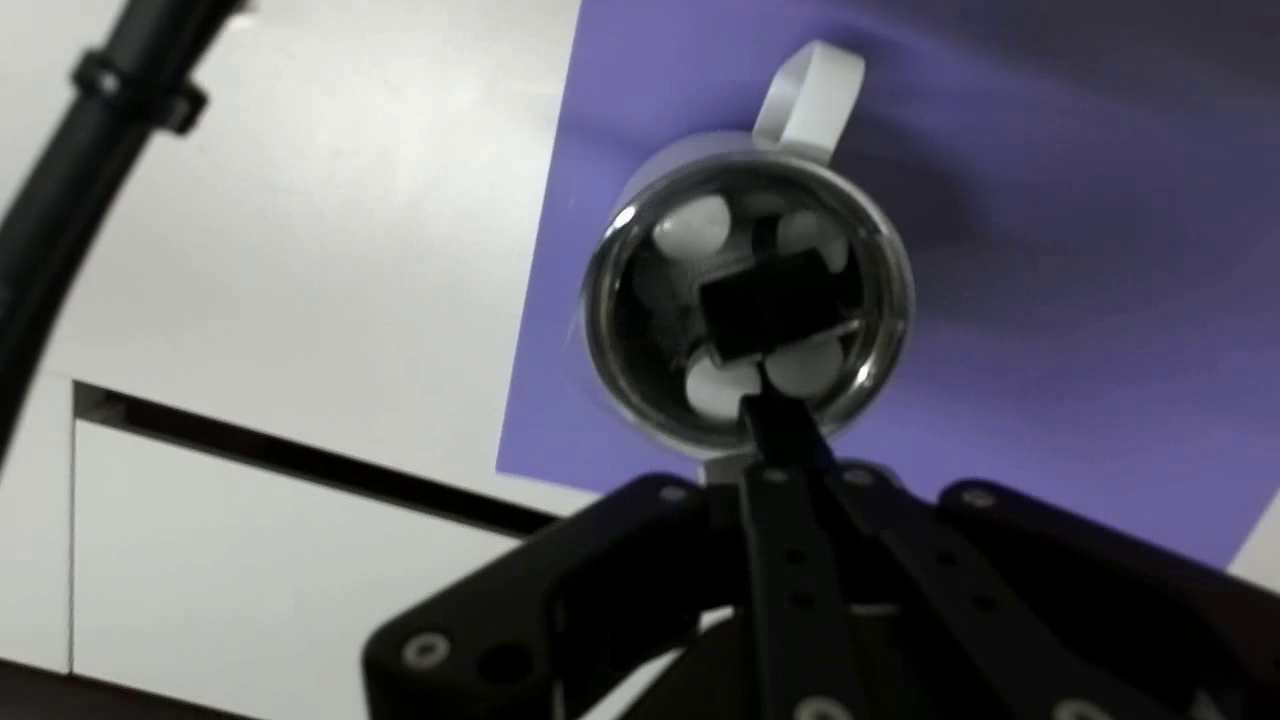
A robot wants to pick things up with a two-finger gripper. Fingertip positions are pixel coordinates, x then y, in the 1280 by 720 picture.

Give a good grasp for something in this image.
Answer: [[721, 123], [728, 414]]

